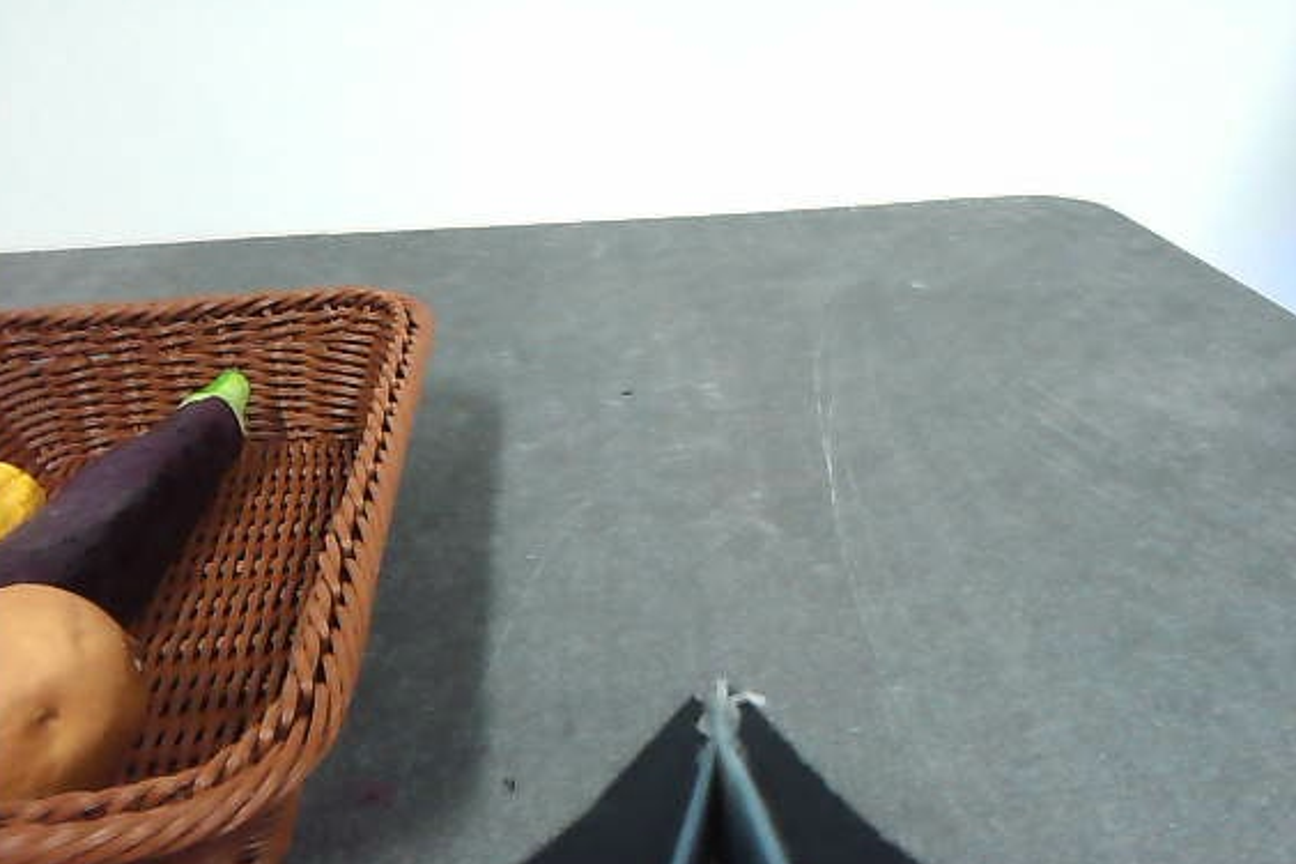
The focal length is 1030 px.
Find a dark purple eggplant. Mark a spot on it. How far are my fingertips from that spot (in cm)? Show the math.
Where the fingertips would meet: pixel (727, 720), depth ≈ 13.4 cm
Dark purple eggplant: pixel (125, 506), depth ≈ 32.2 cm
Ahead = object depth - fingertip depth = 32.2 - 13.4 = 18.8 cm
Right of the fingertips ≈ -18.6 cm
Down from the fingertips ≈ -3.0 cm
Distance = sqrt(ahead^2 + right^2 + down^2) = sqrt(18.8^2 + (-18.6)^2 + (-3.0)^2) = 26.6 cm
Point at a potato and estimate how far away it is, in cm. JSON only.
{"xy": [44, 690], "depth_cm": 23.3}
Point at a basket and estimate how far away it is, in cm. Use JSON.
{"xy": [251, 571], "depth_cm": 36.1}
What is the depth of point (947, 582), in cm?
37.3
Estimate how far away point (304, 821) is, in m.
0.280
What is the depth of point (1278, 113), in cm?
77.3
